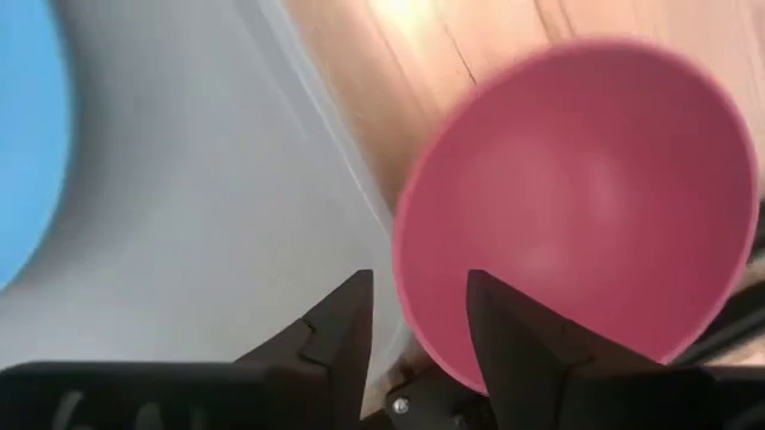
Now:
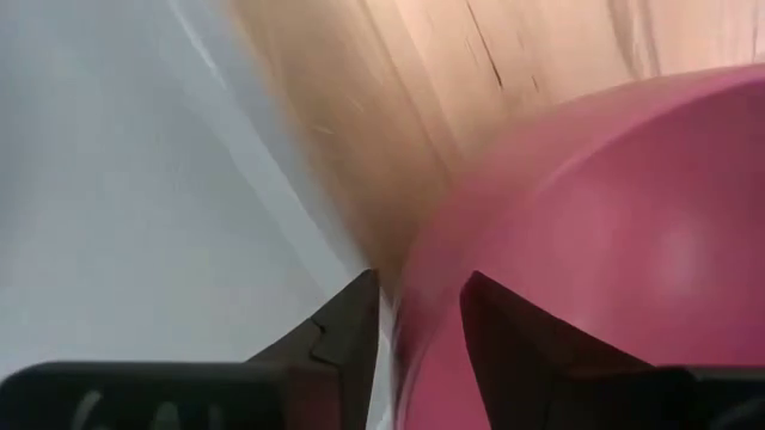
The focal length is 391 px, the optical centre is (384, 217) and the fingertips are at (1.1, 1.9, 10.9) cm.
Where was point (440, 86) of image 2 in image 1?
[431, 79]
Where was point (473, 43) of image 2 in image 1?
[454, 56]
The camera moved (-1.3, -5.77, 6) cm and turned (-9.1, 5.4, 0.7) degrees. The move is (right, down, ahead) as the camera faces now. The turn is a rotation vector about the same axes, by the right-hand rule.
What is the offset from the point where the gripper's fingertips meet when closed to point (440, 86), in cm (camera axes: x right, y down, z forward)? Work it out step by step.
In image 1: (431, 79)
Lens distortion: small
Corrected for the turn = (431, 79) rotated by (9.1, -5.4, -0.7) degrees = (394, 5)
Disparity in y = 5 - 86 = -81 px
Pixels from centre = 5 - 217 = -212 px
Depth = (focal length · move down - pixels from centre · move ahead) / disparity = (391 · (-5.77) - (-212) · 6) / (-81) = (-2256.07 - (-1272)) / (-81) = -984.07 / (-81) = 12.1 cm
Right of the camera = (x - centre x) · depth / focal length = (440 - 384) · 12.1 / 391 = 1.7 cm
Down from the camera = (y - centre y) · depth / focal length = (86 - 217) · 12.1 / 391 = -4.1 cm
Offset = (right, down, depth) - fingertips = (1.7, -4.1, 12.1) - (1.1, 1.9, 10.9) = (0.6, -6.0, 1.2) cm
If I closed now, would that point be between the fingertips? no
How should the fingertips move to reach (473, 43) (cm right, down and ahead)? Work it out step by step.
In image 1: (454, 56)
Lens distortion: small
Corrected for the turn = (454, 56) rotated by (9.1, -5.4, -0.7) degrees = (418, -20)
Disparity in y = -20 - 43 = -63 px
Pixels from centre = -20 - 217 = -237 px
Depth = (focal length · move down - pixels from centre · move ahead) / disparity = (391 · (-5.77) - (-237) · 6) / (-63) = (-2256.07 - (-1422)) / (-63) = -834.07 / (-63) = 13.2 cm
Right of the camera = (x - centre x) · depth / focal length = (473 - 384) · 13.2 / 391 = 3.0 cm
Down from the camera = (y - centre y) · depth / focal length = (43 - 217) · 13.2 / 391 = -5.9 cm
Offset = (right, down, depth) - fingertips = (3.0, -5.9, 13.2) - (1.1, 1.9, 10.9) = (1.9, -7.8, 2.3) cm
If I closed now, would that point be between the fingertips? no
